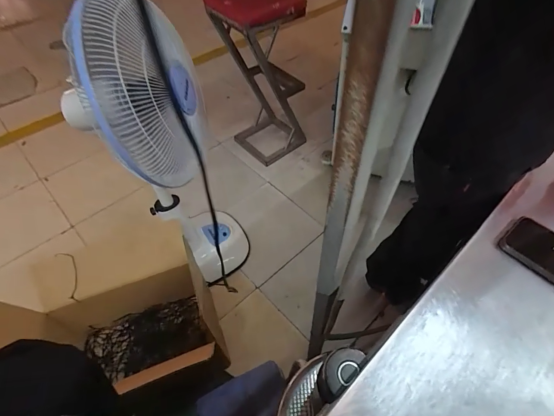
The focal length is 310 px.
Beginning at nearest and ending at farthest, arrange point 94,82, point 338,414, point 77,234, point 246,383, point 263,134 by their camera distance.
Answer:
point 338,414
point 94,82
point 246,383
point 77,234
point 263,134

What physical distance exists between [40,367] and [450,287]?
0.539 metres

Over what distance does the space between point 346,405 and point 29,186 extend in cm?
192.0

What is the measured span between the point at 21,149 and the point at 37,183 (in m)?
0.260

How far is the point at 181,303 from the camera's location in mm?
1226

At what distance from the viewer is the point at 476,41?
0.355m

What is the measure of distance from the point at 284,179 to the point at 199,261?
2.114ft

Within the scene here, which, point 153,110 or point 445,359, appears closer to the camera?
point 445,359

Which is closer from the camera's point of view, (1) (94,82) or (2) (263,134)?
(1) (94,82)

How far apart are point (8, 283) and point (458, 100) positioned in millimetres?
1724

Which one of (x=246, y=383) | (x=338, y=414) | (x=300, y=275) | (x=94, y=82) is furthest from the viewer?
(x=300, y=275)

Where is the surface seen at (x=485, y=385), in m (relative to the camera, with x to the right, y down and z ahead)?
(0.234, 0.199, 0.327)

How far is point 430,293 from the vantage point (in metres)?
0.391

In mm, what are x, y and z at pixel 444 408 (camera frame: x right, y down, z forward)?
(182, 216, 318)

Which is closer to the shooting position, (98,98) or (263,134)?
(98,98)

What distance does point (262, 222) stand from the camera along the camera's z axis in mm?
1593

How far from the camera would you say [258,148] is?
5.755 feet

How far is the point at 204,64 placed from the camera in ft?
7.226

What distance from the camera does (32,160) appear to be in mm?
1791

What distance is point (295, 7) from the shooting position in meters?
1.214

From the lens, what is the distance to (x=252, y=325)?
1.187 metres

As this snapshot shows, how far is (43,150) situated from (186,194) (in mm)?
1047

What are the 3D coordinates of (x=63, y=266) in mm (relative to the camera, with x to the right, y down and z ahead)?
(-814, 227, 1280)
